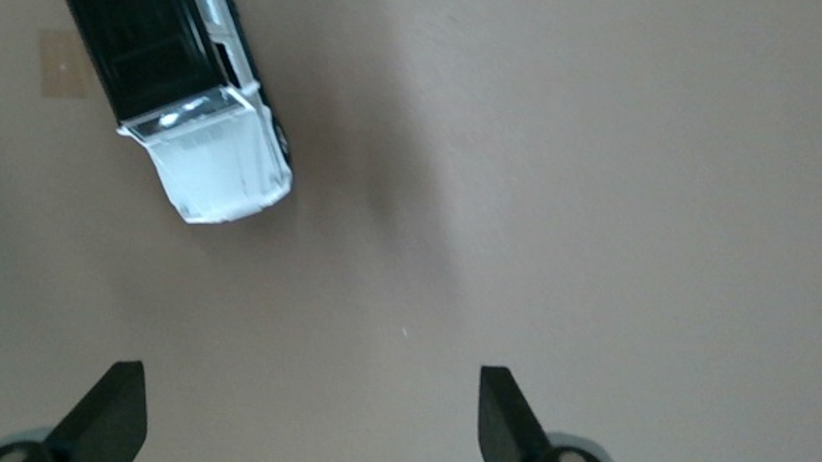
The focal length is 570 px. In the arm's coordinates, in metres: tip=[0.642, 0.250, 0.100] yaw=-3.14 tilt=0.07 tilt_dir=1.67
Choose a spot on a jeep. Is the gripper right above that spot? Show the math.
Jeep: at (168, 61)
Going straight down, the gripper lands at: (327, 261)
Gap right in the image ≈ -0.053 m
Gap up in the image ≈ 0.091 m
Image right, in the arm's axes = (cos(yaw), sin(yaw)) = (cos(-3.14), sin(-3.14)) = (-1.000, -0.002)
Image up, in the arm's axes = (-sin(yaw), cos(yaw)) = (0.002, -1.000)
Move = gap right * image right + gap up * image up = -0.053 * (-1.000, -0.002) + 0.091 * (0.002, -1.000) = (0.053, -0.091) m
Goal = tip + move = (0.642, 0.250) + (0.053, -0.091) = (0.695, 0.159) m
Distance to move = sqrt(0.053^2 + (-0.091)^2) = 0.105 m
Lined up (within 0.02 m)? 0.105 >= 0.02, so no
